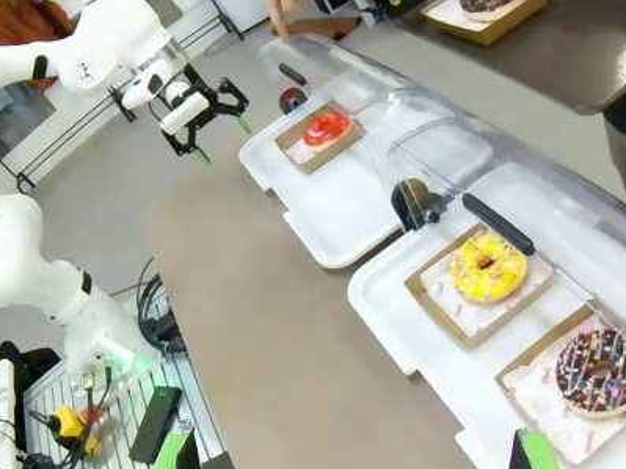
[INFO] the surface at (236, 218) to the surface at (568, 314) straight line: 24.2 in
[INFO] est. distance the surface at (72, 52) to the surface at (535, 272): 28.4 in
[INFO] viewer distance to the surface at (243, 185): 42.3 in
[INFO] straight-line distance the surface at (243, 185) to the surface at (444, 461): 26.6 in
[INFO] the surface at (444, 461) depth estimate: 21.6 in
